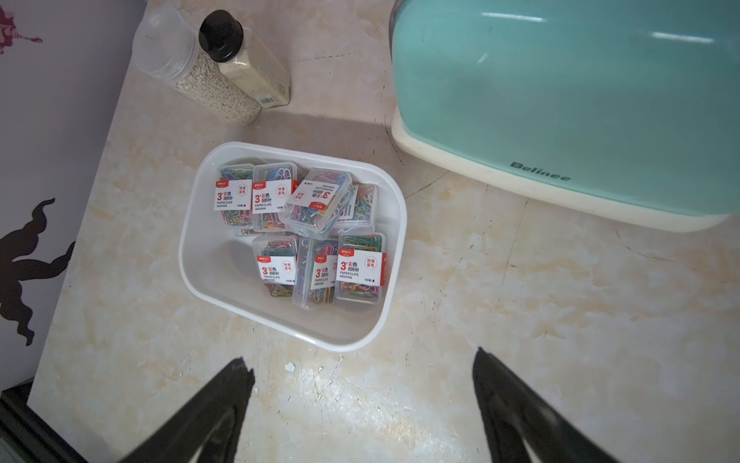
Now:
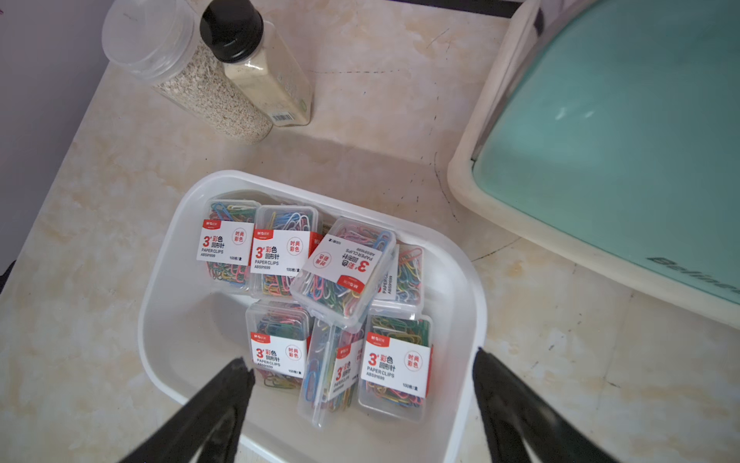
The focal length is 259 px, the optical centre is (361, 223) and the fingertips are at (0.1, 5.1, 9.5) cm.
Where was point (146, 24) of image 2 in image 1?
[162, 41]
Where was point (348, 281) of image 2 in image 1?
[316, 205]
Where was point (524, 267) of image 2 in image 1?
[452, 192]
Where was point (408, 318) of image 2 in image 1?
[366, 235]
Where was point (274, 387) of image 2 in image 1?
[278, 296]
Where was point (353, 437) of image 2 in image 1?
[332, 318]
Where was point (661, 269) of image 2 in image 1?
[525, 174]
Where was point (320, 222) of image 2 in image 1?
[299, 174]
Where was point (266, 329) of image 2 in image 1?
[267, 253]
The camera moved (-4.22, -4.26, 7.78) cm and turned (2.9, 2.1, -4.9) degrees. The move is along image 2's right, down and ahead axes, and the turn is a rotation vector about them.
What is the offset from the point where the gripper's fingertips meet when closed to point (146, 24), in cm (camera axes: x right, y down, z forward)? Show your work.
Match in image 1: (162, 41)
Lens distortion: small
With the camera's turn undone = (162, 41) rotated by (-2.9, -2.1, 4.9) degrees = (170, 39)
Shift in x = 170 - 146 = 24 px
Pixels from centre = 170 - 361 = -191 px
Depth = (focal length * move right - pixels from centre * move ahead) / shift = (259 * (-4.22) - (-191) * 7.78) / 24 = (-1092.98 - (-1485.98)) / 24 = 393 / 24 = 16.4 cm
Right of the camera ≈ -13.7 cm
Down from the camera ≈ -11.8 cm
Offset = (right, down, depth) - fingertips = (-13.7, -11.8, 16.4) - (0.1, 5.1, 9.5) = (-13.8, -16.9, 6.9) cm
If I closed now, would that point be between the fingertips? no
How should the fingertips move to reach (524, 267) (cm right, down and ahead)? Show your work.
Match in image 1: (452, 192)
Lens distortion: small
With the camera's turn undone = (452, 192) rotated by (-2.9, -2.1, 4.9) degrees = (443, 213)
Shift in x = 443 - 524 = -81 px
Pixels from centre = 443 - 361 = 82 px
Depth = (focal length * move right - pixels from centre * move ahead) / shift = (259 * (-4.22) - 82 * 7.78) / (-81) = (-1092.98 - 637.96) / (-81) = -1730.94 / (-81) = 21.4 cm
Right of the camera ≈ 13.5 cm
Down from the camera ≈ 3.4 cm
Offset = (right, down, depth) - fingertips = (13.5, 3.4, 21.4) - (0.1, 5.1, 9.5) = (13.4, -1.7, 11.9) cm
If I closed now, would that point be between the fingertips? no
